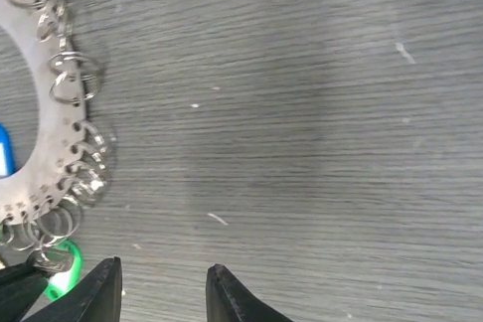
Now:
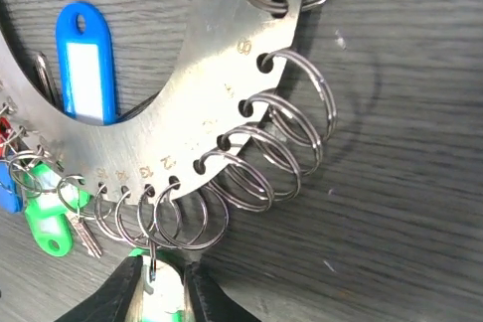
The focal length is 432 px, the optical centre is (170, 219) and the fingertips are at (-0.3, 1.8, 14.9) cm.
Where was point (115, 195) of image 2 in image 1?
[18, 218]
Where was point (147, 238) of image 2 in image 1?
[38, 242]
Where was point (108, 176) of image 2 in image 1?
[13, 208]
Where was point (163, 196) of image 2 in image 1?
[45, 208]
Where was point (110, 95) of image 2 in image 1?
[10, 164]
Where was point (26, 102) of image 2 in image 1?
out of view
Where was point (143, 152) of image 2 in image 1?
[30, 186]
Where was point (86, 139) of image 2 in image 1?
out of view
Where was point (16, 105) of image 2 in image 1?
out of view
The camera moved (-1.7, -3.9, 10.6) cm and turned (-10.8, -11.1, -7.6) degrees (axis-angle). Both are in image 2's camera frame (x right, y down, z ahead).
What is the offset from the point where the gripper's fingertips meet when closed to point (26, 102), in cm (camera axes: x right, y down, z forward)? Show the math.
Same point in image 1: out of view, so can't triangulate
Estimated depth ≈ 15.8 cm
Right of the camera = (x - centre x) × depth / focal length = (26 - 170) × 15.8 / 432 = -5.3 cm
Down from the camera = (y - centre y) × depth / focal length = (102 - 219) × 15.8 / 432 = -4.3 cm
From the fingertips = (right, down, depth) - fingertips = (-5.3, -4.3, 15.8) - (-0.3, 1.8, 14.9) = (-5.0, -6.1, 0.9) cm
Between the fingers? no
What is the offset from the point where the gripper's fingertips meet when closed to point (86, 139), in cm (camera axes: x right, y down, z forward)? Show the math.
Same point in image 1: out of view, so can't triangulate
Estimated depth ≈ 14.5 cm
Right of the camera = (x - centre x) × depth / focal length = (86 - 170) × 14.5 / 432 = -2.8 cm
Down from the camera = (y - centre y) × depth / focal length = (139 - 219) × 14.5 / 432 = -2.7 cm
From the fingertips = (right, down, depth) - fingertips = (-2.8, -2.7, 14.5) - (-0.3, 1.8, 14.9) = (-2.5, -4.5, -0.4) cm
Between the fingers? no
